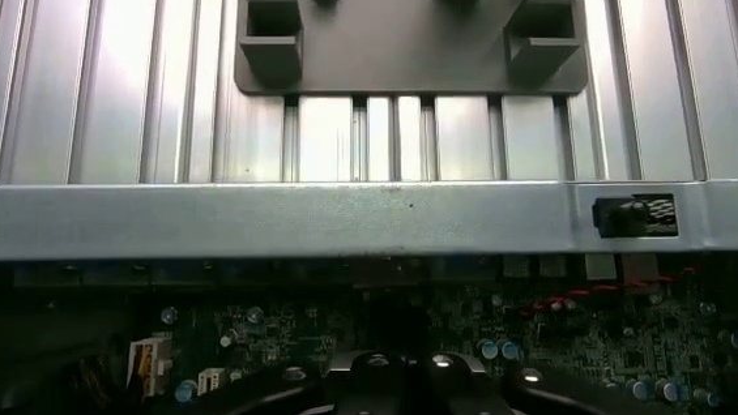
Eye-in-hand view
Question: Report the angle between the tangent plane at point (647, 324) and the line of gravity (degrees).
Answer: 90°

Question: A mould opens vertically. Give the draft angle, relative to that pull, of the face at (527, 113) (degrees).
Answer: 90°

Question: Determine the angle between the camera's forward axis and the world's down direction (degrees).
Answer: 10°

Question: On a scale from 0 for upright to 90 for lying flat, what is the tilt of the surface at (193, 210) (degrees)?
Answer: 87°

